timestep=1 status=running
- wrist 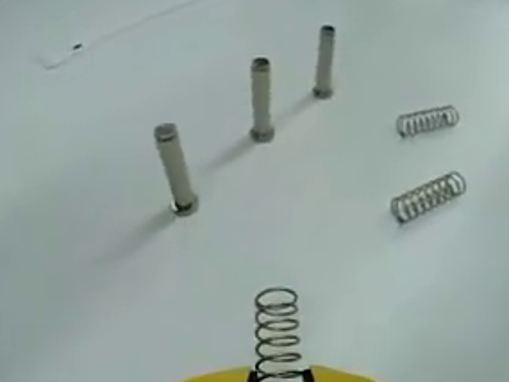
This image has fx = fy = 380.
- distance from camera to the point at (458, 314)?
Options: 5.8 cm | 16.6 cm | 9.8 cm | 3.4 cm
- 16.6 cm
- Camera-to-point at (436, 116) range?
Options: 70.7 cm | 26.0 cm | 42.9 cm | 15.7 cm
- 26.0 cm
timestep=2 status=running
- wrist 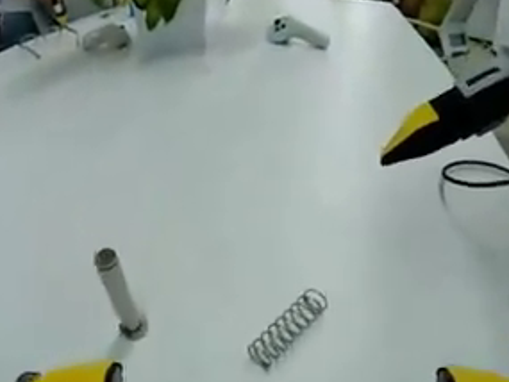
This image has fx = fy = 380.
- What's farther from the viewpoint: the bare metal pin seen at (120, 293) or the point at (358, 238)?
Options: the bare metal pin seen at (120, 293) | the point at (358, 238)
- the point at (358, 238)
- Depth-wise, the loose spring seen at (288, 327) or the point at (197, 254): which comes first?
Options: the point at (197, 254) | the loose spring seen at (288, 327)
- the loose spring seen at (288, 327)
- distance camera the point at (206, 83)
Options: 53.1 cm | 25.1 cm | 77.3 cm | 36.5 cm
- 53.1 cm
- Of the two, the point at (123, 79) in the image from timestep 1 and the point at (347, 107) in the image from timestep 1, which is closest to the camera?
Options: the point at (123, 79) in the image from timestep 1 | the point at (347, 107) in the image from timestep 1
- the point at (347, 107) in the image from timestep 1
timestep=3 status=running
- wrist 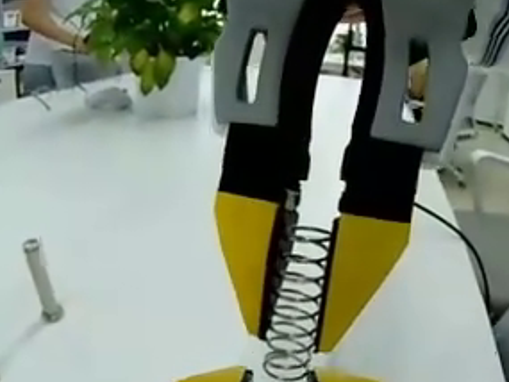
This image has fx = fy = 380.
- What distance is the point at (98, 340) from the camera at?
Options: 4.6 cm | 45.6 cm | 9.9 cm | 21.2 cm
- 21.2 cm
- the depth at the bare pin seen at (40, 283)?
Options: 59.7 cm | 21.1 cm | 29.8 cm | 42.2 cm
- 21.1 cm
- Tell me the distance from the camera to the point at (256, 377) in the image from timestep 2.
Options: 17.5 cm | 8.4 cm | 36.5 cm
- 17.5 cm
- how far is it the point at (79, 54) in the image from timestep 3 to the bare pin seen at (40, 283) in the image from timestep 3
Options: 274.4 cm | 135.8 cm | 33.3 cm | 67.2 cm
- 135.8 cm
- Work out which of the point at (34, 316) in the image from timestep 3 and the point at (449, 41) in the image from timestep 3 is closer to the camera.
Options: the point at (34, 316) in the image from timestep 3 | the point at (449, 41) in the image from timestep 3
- the point at (449, 41) in the image from timestep 3
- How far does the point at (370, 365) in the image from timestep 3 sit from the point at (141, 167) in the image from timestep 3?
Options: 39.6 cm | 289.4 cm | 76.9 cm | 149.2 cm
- 39.6 cm
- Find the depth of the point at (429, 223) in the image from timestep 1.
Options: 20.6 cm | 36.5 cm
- 20.6 cm
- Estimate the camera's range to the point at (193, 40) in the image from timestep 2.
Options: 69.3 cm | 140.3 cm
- 69.3 cm
